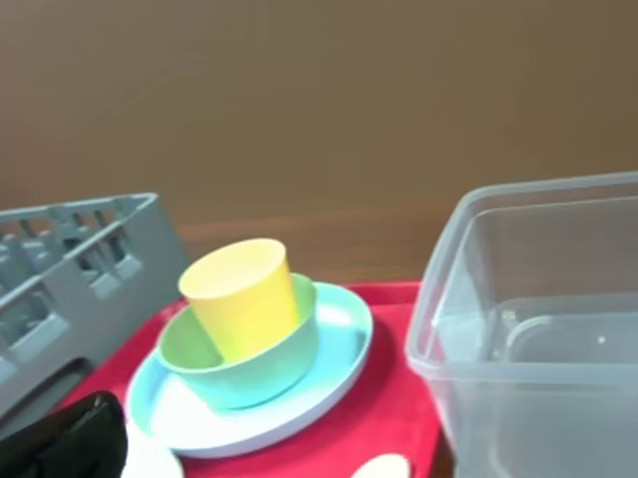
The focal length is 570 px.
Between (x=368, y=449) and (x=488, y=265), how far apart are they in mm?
148

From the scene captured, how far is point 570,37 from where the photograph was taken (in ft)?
1.68

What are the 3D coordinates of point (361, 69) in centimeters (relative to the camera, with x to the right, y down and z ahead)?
(4.8, -18.5, 60.9)

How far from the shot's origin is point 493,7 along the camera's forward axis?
20.77 inches

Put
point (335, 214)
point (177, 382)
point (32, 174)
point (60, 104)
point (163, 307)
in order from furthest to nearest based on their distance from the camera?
point (32, 174) → point (60, 104) → point (335, 214) → point (163, 307) → point (177, 382)

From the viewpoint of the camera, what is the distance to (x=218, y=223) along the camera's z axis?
0.79 m

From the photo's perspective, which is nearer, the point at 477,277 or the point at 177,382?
the point at 477,277

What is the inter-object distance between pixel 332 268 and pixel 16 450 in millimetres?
499

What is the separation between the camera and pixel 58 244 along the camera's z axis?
696mm

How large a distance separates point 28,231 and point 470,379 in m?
0.63

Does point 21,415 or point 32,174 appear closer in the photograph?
point 21,415

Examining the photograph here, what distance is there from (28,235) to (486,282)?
1.844ft

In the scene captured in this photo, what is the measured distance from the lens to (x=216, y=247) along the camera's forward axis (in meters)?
0.71

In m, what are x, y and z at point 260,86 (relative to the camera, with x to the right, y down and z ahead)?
(-0.066, -0.177, 0.668)

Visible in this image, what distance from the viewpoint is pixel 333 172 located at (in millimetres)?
683

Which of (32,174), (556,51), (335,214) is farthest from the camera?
(32,174)

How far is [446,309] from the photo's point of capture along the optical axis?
0.998 feet

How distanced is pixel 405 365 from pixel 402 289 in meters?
0.08

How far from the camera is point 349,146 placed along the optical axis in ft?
2.16

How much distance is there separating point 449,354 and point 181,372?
18.3 centimetres

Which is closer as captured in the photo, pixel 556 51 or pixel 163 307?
pixel 556 51

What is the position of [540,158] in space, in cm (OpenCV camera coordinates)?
(23.6, -8.6, 57.6)

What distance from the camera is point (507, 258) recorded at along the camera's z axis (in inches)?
15.57
